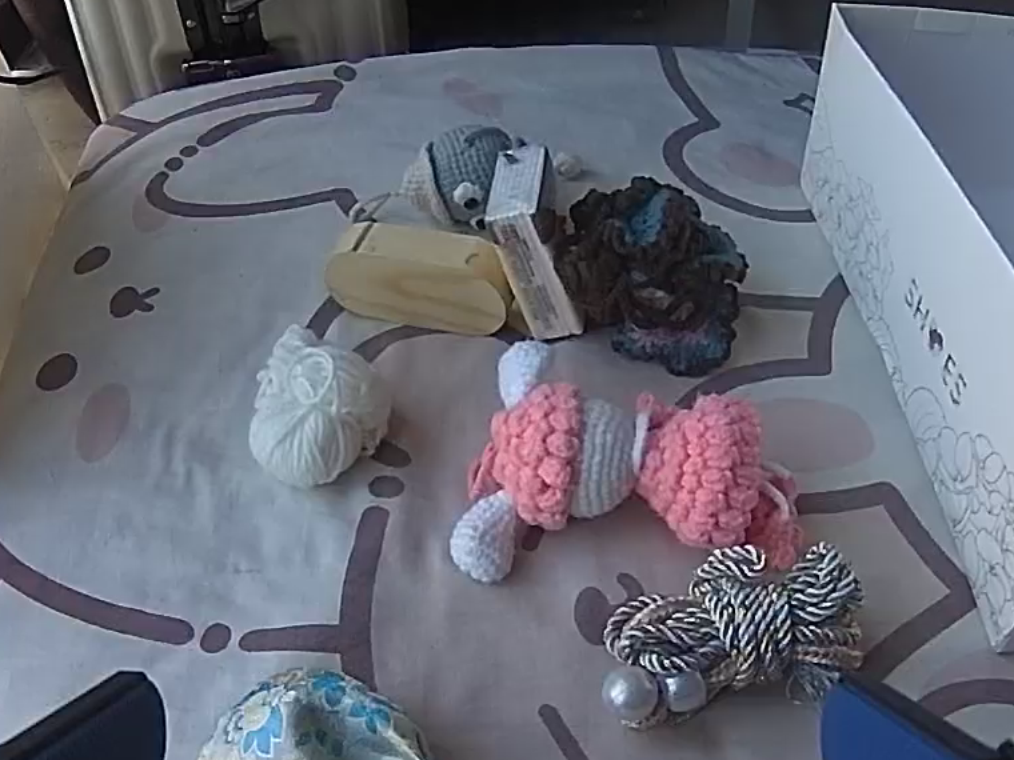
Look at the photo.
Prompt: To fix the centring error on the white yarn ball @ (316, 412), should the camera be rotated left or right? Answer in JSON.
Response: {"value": "left"}

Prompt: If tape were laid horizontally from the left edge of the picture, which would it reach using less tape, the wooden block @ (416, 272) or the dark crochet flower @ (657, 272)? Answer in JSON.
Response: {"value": "the wooden block"}

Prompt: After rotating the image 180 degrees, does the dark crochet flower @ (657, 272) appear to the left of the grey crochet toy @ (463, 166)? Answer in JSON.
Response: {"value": "yes"}

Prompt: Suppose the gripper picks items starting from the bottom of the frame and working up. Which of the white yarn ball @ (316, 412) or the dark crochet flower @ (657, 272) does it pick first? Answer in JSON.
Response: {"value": "the white yarn ball"}

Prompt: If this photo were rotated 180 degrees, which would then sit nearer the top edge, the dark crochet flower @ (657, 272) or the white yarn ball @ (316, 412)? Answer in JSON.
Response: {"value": "the white yarn ball"}

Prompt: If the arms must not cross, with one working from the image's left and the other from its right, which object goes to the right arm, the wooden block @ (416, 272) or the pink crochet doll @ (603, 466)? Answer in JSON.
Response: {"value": "the pink crochet doll"}

